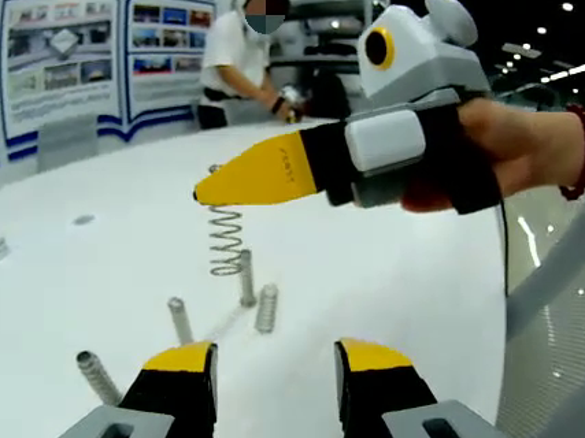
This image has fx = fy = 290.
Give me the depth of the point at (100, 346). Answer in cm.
19.5cm.
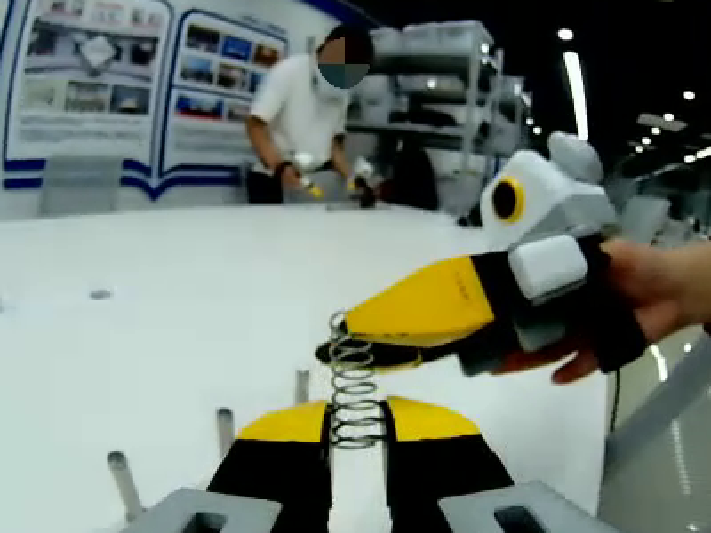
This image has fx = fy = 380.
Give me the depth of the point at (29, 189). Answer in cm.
141.9cm.
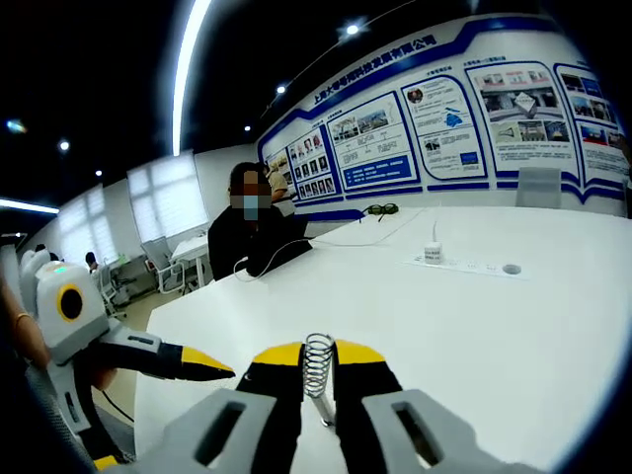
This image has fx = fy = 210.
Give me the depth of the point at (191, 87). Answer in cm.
190.9cm.
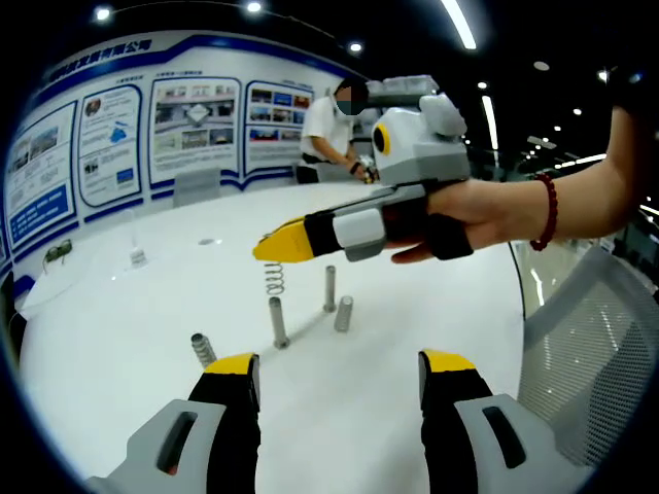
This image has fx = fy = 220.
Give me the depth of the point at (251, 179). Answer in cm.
218.5cm.
